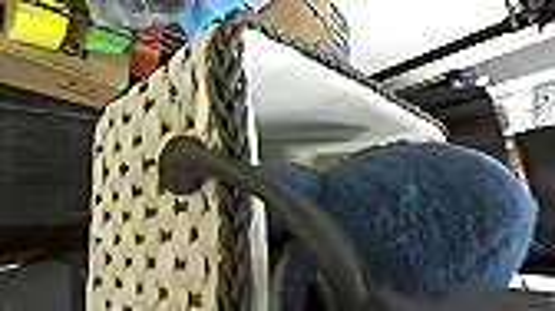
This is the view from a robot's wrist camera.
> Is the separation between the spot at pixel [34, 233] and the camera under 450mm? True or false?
False
